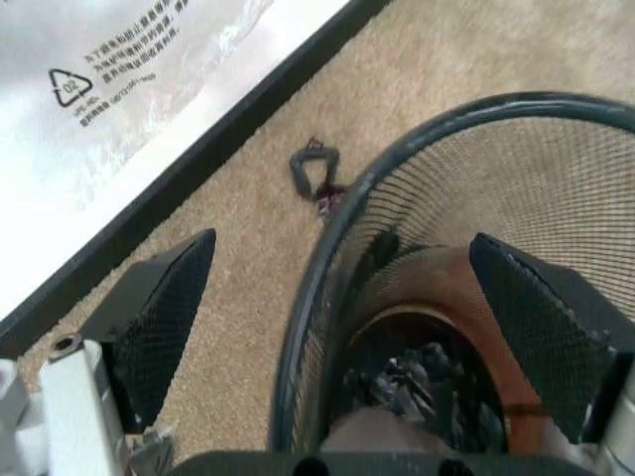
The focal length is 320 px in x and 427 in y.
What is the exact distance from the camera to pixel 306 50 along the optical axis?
1.386ft

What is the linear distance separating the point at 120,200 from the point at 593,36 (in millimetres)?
664

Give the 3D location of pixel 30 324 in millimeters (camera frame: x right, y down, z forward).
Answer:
(-309, 68, 347)

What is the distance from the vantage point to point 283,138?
0.440 meters

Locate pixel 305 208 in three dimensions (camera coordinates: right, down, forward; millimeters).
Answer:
(-14, -31, 419)

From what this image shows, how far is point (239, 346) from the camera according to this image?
37.5 centimetres

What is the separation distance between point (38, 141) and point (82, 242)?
0.202 metres

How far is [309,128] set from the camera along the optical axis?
44.5 centimetres

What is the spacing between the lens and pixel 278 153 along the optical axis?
1.430 ft

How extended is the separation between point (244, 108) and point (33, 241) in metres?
0.236

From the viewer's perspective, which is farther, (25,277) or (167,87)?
(25,277)

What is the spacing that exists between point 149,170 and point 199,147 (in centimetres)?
6.0

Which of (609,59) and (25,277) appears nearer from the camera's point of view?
(25,277)

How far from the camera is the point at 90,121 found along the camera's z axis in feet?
0.594

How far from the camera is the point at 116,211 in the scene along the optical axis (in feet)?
1.155

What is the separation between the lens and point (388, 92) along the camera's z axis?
459 mm

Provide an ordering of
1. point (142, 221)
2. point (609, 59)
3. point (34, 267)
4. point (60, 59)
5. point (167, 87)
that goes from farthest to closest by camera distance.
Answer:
point (609, 59) → point (142, 221) → point (34, 267) → point (167, 87) → point (60, 59)

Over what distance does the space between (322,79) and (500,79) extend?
256 millimetres

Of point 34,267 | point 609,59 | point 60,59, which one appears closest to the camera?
point 60,59

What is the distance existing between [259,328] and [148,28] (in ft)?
0.870

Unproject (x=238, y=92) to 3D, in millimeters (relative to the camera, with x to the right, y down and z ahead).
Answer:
(-92, -133, 384)

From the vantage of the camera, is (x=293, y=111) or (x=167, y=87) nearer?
(x=167, y=87)

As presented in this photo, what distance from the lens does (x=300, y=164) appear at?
433 mm
